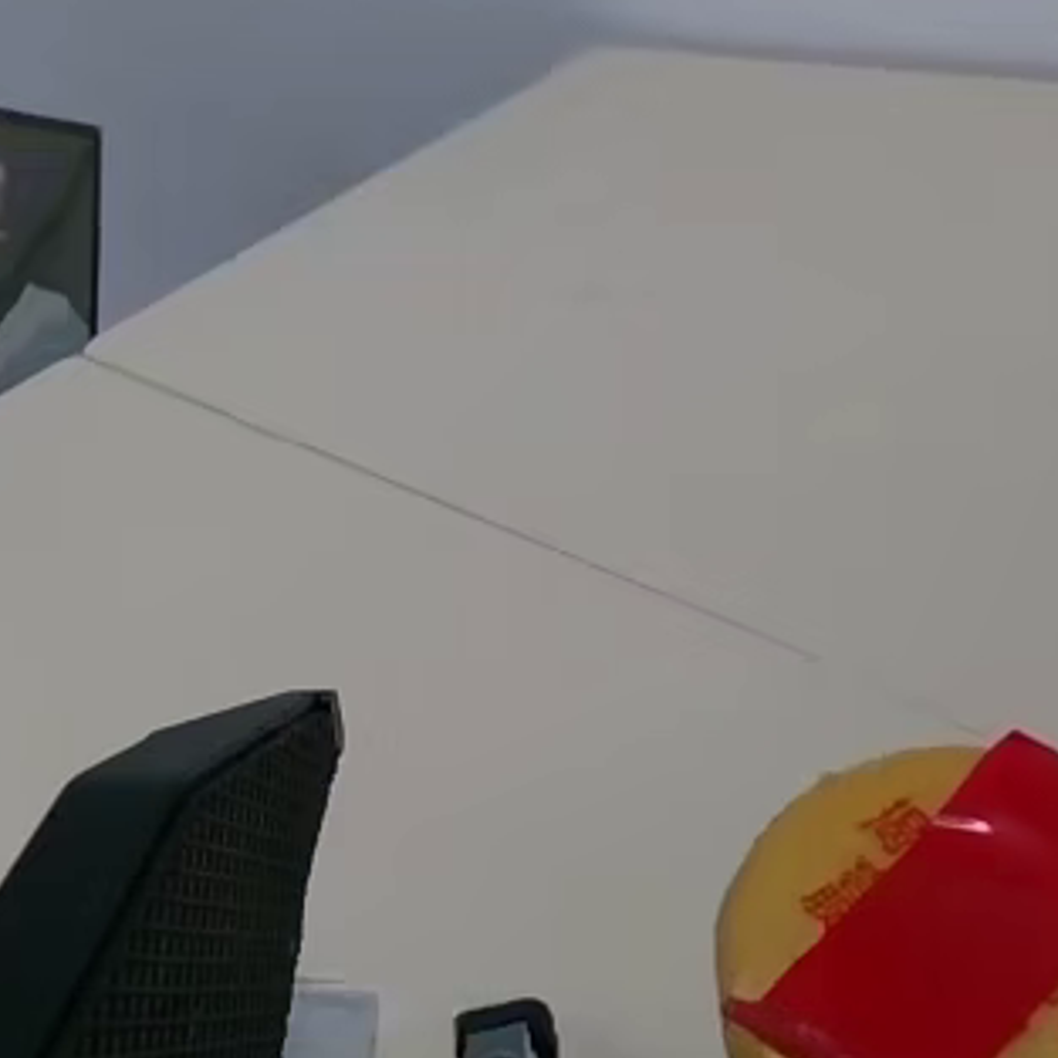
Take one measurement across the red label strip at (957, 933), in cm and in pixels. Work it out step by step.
True span ≈ 1.2 cm
Opposite edges: (889, 871), (1036, 1005)
Span in pixels = √((1036 − 889)² + (1005 − 871)²) = 199 px
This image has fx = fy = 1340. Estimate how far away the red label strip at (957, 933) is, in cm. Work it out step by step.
Distance = focal length × true span / span in pixels = 1340 × 1.2 / 199 = 8.1 cm
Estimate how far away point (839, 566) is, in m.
0.402
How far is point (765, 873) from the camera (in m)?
0.090
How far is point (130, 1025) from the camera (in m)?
0.065
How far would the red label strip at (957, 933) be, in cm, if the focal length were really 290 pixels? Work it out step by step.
Distance = focal length × true span / span in pixels = 290 × 1.2 / 199 = 1.7 cm
